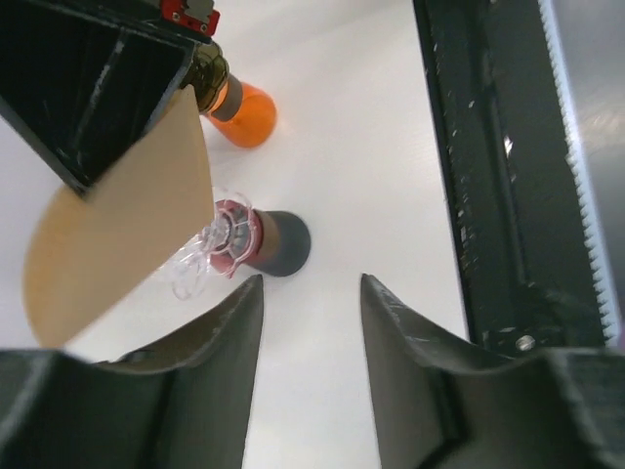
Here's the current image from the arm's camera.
Tell me the distance from the viewpoint to point <558, 329>. No need to be exact. Answer: approx. 38cm
Which one is more in the foreground, point <6, 180> or point <604, 195>? Answer: point <604, 195>
How far from the camera would you say point <600, 89> is? No need to be exact. Answer: approx. 39cm
Point <348, 370> vs point <236, 210>: is the first one farther from the camera? Answer: yes
Depth reading at point <588, 70>? No need to be exact. Answer: approx. 40cm
